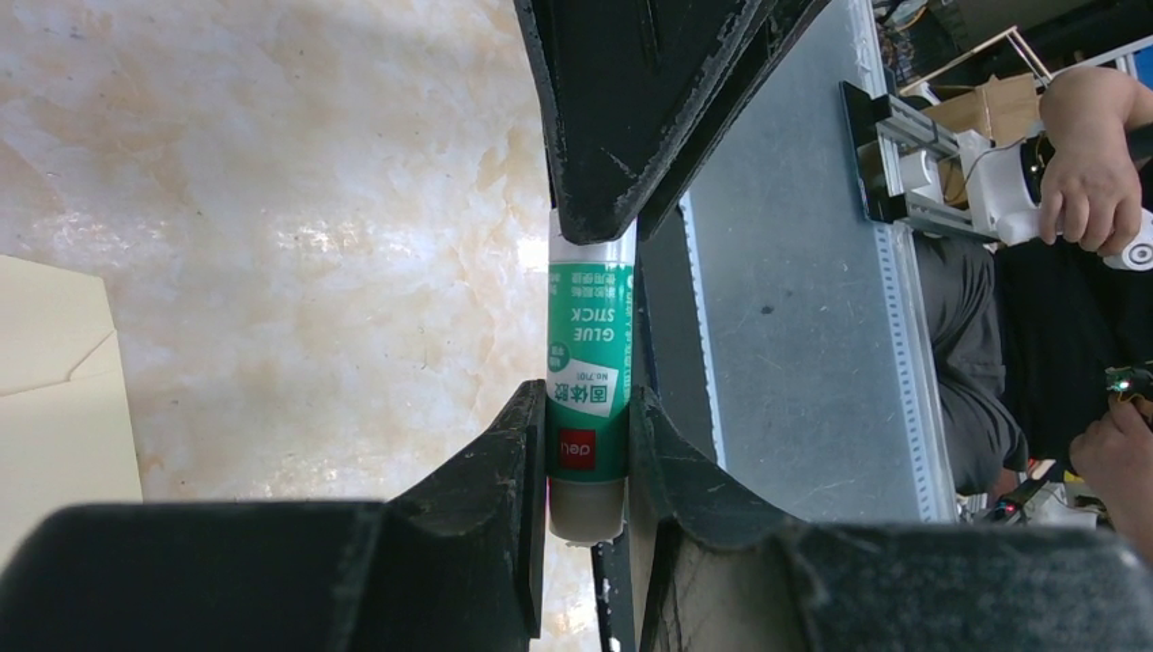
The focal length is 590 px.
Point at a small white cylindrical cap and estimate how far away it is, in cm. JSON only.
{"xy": [586, 503], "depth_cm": 12.8}
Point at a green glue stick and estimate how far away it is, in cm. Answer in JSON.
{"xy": [590, 270], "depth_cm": 12.5}
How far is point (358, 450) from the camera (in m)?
0.261
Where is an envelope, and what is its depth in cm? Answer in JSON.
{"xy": [65, 428], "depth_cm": 19.7}
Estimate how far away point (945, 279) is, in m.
0.860
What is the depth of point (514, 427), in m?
0.111
